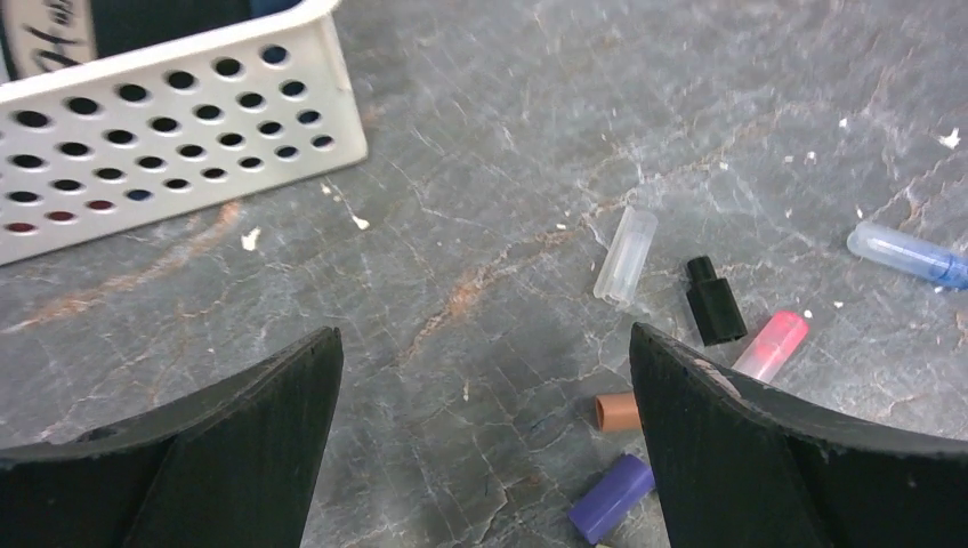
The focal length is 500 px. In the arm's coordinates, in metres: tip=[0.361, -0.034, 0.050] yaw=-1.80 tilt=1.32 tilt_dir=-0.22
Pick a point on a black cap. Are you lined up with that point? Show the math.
Black cap: at (714, 307)
Where the gripper would land if it went straight down: (492, 371)
Gap right in the picture: about 0.084 m
Gap up in the picture: about 0.021 m
Picture right, in the arm's axes = (cos(yaw), sin(yaw)) = (cos(-1.80), sin(-1.80)) = (-0.227, -0.974)
Picture up, in the arm's axes = (-sin(yaw), cos(yaw)) = (0.974, -0.227)
Move = gap right * picture right + gap up * picture up = 0.084 * (-0.227, -0.974) + 0.021 * (0.974, -0.227) = (0.001, -0.087) m
New position = tip + move = (0.361, -0.034) + (0.001, -0.087) = (0.362, -0.121) m
Distance to move = sqrt(0.001^2 + (-0.087)^2) = 0.087 m
Lined up (within 0.02 m)? 0.087 >= 0.02, so no
